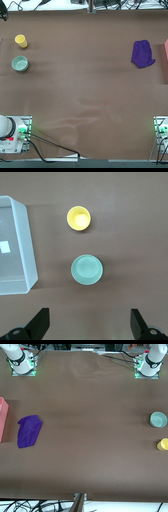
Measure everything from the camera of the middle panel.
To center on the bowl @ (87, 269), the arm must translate left.
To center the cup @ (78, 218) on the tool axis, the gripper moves 2.7 in left and 7.2 in up.
